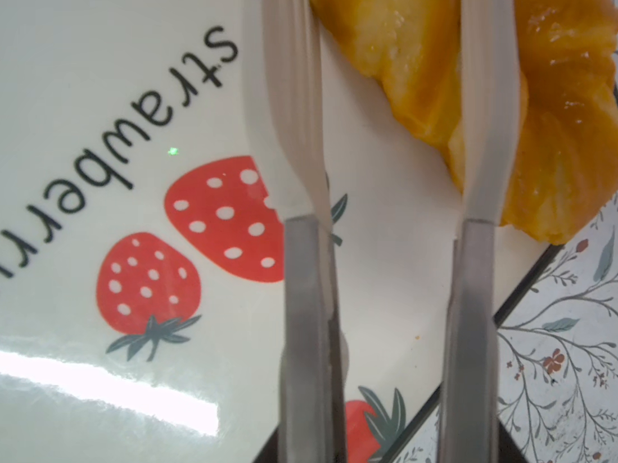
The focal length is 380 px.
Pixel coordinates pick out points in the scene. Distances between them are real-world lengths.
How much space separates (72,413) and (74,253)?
5.5cm

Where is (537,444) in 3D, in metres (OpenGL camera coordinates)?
(0.145, -0.126, -0.220)

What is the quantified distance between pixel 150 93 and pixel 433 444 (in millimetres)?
202

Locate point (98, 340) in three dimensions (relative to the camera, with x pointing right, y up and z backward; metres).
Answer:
(-0.070, -0.035, -0.153)

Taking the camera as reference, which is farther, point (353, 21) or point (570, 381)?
point (570, 381)

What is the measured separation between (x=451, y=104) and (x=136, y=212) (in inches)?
4.49

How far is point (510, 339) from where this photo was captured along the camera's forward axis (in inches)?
7.73

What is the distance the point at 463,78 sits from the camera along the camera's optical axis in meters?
0.108

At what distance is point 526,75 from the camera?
0.127m

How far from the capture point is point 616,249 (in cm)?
19.8

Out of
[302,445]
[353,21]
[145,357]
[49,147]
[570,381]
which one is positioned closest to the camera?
[302,445]

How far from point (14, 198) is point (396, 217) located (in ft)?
0.425

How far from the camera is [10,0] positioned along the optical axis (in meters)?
0.125

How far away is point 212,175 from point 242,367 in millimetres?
74

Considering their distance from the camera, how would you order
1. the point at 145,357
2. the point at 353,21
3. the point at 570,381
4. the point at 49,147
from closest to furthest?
the point at 353,21
the point at 49,147
the point at 145,357
the point at 570,381

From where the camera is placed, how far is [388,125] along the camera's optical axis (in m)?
0.153

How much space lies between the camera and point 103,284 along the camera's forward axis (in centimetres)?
14.9

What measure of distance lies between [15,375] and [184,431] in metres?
0.058

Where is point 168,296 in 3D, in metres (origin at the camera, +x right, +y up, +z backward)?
(-0.049, -0.022, -0.154)

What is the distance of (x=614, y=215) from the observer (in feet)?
0.632

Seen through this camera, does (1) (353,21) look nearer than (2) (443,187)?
Yes

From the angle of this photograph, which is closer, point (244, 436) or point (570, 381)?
point (244, 436)

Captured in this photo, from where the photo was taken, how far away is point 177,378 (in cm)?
16.2
